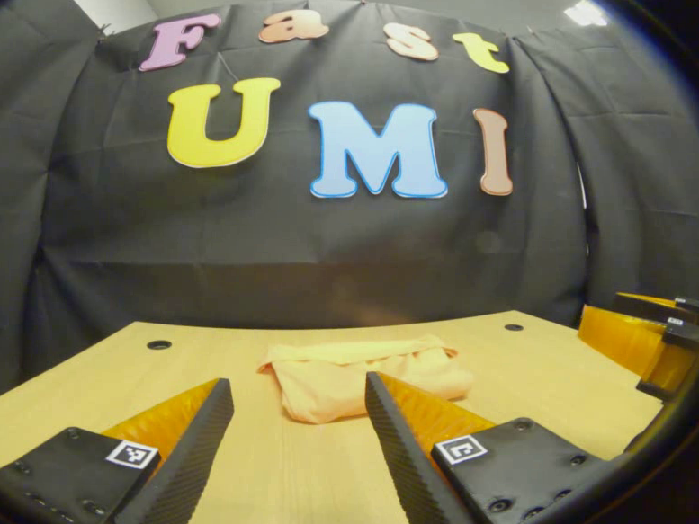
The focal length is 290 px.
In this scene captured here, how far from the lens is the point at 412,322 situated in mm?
801

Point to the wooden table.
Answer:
(532, 363)

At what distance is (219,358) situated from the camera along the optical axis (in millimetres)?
510

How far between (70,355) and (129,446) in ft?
3.641

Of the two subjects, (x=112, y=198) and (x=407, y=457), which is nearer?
(x=407, y=457)

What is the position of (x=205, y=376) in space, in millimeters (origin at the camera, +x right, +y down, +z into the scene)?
(-243, 235, 425)

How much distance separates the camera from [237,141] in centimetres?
69.9

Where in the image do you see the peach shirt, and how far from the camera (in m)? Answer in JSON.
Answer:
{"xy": [352, 377], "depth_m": 0.455}

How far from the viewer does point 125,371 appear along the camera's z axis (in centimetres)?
37.0

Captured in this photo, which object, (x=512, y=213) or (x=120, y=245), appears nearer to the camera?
(x=120, y=245)

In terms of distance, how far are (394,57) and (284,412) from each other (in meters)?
1.102

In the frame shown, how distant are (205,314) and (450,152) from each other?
2.893ft

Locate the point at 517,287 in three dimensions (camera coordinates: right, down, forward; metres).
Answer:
(0.573, 0.098, 0.848)

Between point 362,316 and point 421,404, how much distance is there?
0.669m

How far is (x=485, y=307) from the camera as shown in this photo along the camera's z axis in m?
0.837

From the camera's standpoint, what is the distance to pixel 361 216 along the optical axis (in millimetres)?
751

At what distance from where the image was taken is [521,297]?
33.60 inches

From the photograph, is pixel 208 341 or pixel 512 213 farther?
pixel 512 213

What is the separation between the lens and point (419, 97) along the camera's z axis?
73.9cm
